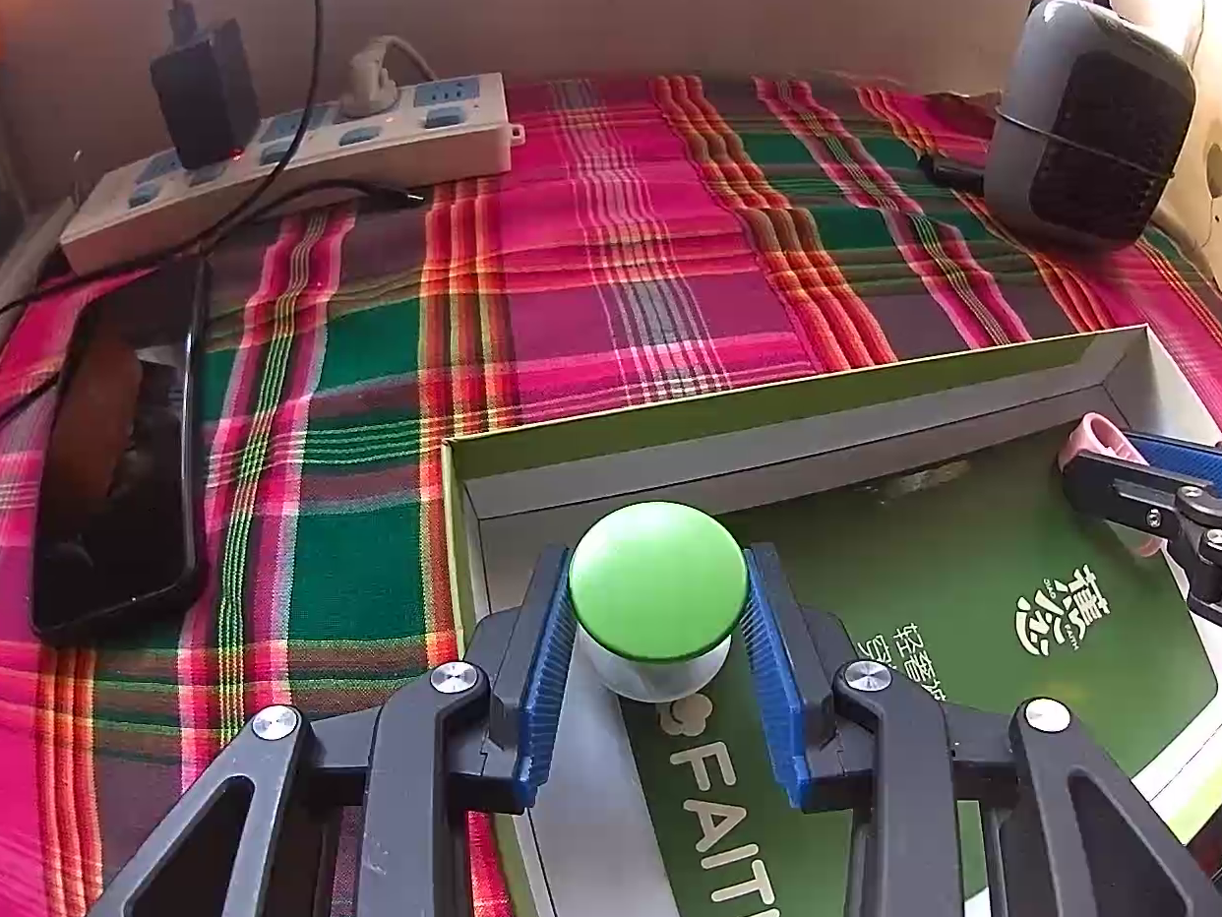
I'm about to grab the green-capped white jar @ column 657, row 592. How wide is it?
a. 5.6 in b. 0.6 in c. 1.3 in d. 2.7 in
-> c
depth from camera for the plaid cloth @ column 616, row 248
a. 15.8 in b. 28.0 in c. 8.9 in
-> c
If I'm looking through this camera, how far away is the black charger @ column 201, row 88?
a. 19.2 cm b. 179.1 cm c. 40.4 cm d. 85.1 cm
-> a
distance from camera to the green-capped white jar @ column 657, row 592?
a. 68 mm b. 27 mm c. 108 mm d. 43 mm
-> c
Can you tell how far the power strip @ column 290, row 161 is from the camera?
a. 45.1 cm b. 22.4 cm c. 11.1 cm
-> b
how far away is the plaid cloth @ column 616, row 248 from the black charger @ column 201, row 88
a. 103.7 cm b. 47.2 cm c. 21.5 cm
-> c
